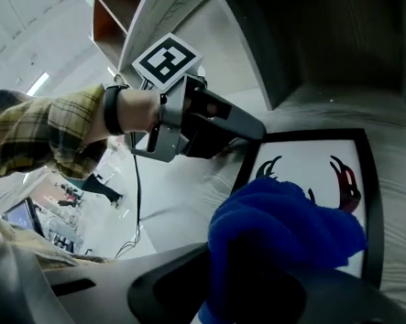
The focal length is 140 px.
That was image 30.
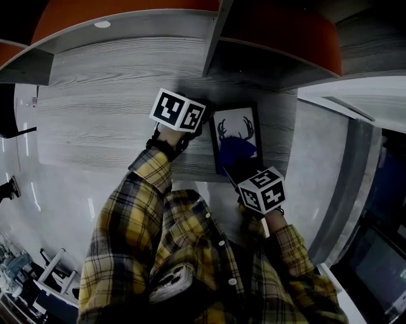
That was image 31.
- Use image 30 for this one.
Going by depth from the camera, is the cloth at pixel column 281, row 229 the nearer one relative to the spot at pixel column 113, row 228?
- yes
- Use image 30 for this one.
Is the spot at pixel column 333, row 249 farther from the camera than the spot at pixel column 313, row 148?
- no
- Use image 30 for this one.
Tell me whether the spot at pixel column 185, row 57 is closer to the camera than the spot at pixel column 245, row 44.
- yes
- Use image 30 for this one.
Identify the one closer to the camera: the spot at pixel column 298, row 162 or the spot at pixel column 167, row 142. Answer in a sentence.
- The spot at pixel column 298, row 162 is closer to the camera.
